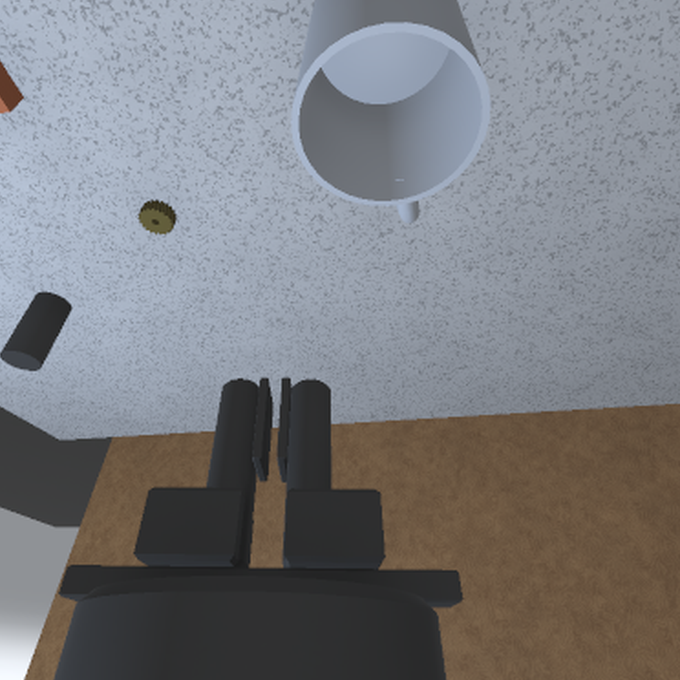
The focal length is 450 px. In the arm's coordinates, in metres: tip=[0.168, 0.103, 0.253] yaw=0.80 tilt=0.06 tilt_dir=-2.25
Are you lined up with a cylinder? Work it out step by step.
Cylinder: at (37, 331)
Where the gripper would land: (320, 82)
Error right in the picture ≈ -0.251 m
Error up in the picture ≈ -0.209 m
Picture right, in the arm's axes = (cos(yaw), sin(yaw)) = (cos(0.80), sin(0.80)) = (0.697, 0.717)
Picture up, in the arm's axes = (-sin(yaw), cos(yaw)) = (-0.717, 0.697)
Move = error right × picture right + error up × picture up = -0.251 × (0.697, 0.717) + (-0.209) × (-0.717, 0.697) = (-0.025, -0.326) m
Goal = tip + move = (0.168, 0.103) + (-0.025, -0.326) = (0.143, -0.223) m
Length of the move = √((-0.025)² + (-0.326)²) = 0.327 m
Lined up (within 0.02 m)? 0.327 ≥ 0.02, so no
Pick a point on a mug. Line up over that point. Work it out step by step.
Mug: at (388, 85)
Where the gripper would land: (320, 82)
Error right in the picture ≈ 0.038 m
Error up in the picture ≈ 0.002 m
Picture right, in the arm's axes = (cos(yaw), sin(yaw)) = (cos(0.80), sin(0.80)) = (0.697, 0.717)
Picture up, in the arm's axes = (-sin(yaw), cos(yaw)) = (-0.717, 0.697)
Move = error right × picture right + error up × picture up = 0.038 × (0.697, 0.717) + 0.002 × (-0.717, 0.697) = (0.025, 0.029) m
Goal = tip + move = (0.168, 0.103) + (0.025, 0.029) = (0.193, 0.132) m
Length of the move = √(0.025² + 0.029²) = 0.038 m
Lined up before moving (within 0.02 m)? 0.038 ≥ 0.02, so no
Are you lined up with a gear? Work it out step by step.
Gear: at (158, 216)
Where the gripper would land: (320, 82)
Error right in the picture ≈ -0.120 m
Error up in the picture ≈ -0.097 m
Picture right, in the arm's axes = (cos(yaw), sin(yaw)) = (cos(0.80), sin(0.80)) = (0.697, 0.717)
Picture up, in the arm's axes = (-sin(yaw), cos(yaw)) = (-0.717, 0.697)
Move = error right × picture right + error up × picture up = -0.120 × (0.697, 0.717) + (-0.097) × (-0.717, 0.697) = (-0.014, -0.154) m
Goal = tip + move = (0.168, 0.103) + (-0.014, -0.154) = (0.154, -0.051) m
Length of the move = √((-0.014)² + (-0.154)²) = 0.155 m
Lined up (within 0.02 m)? 0.155 ≥ 0.02, so no
